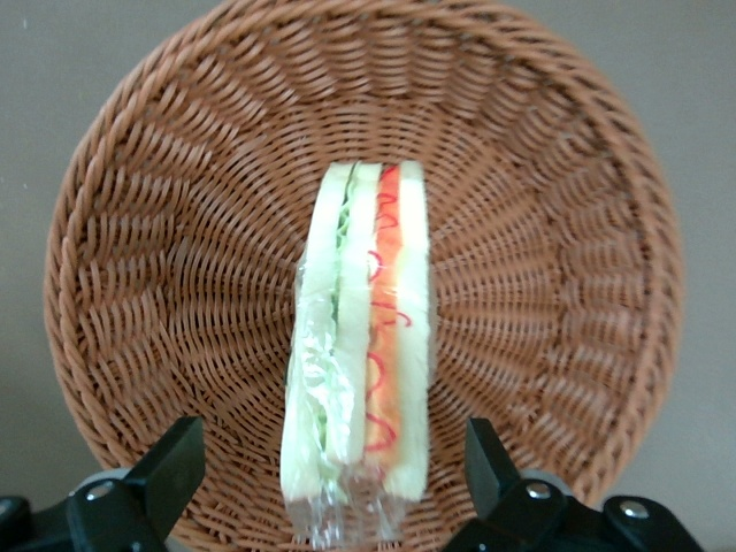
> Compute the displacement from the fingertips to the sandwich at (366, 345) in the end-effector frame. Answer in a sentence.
Along the gripper's own axes, the sandwich at (366, 345) is offset from the fingertips by 0.010 meters right, 0.031 meters up and 0.002 meters back.
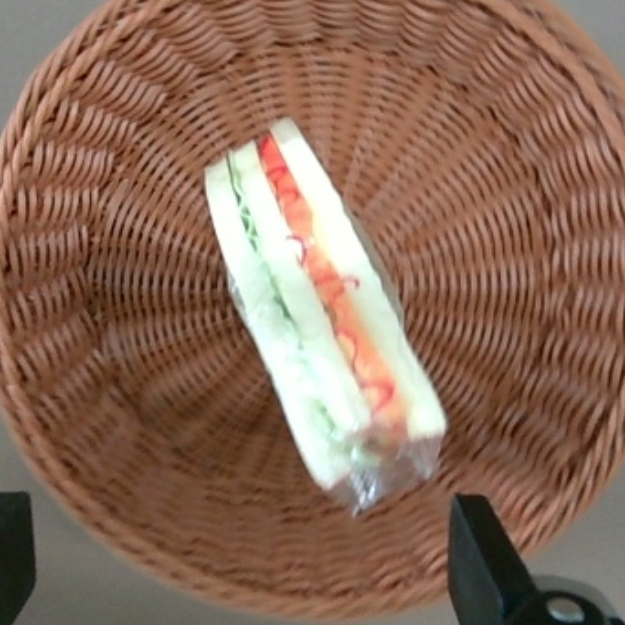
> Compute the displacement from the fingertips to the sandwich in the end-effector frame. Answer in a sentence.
Along the gripper's own axes, the sandwich is offset from the fingertips by 0.020 meters right, 0.024 meters up and 0.089 meters forward.
